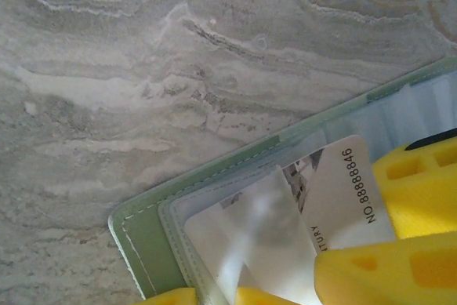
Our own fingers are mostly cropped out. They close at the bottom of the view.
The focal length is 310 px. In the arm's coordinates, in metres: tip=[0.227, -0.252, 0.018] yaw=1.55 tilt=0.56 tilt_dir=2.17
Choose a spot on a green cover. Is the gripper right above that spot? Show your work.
Green cover: at (143, 235)
Spot straight below the gripper: (214, 304)
Gap right in the picture ≈ -0.019 m
Gap up in the picture ≈ 0.023 m
Picture right, in the arm's axes = (cos(yaw), sin(yaw)) = (cos(1.55), sin(1.55)) = (0.021, 1.000)
Picture up, in the arm's axes = (-sin(yaw), cos(yaw)) = (-1.000, 0.021)
Move = gap right × picture right + gap up × picture up = -0.019 × (0.021, 1.000) + 0.023 × (-1.000, 0.021) = (-0.023, -0.019) m
New position = tip + move = (0.227, -0.252) + (-0.023, -0.019) = (0.204, -0.271) m
Length of the move = √((-0.023)² + (-0.019)²) = 0.030 m
Lined up (within 0.02 m)? 0.030 ≥ 0.02, so no
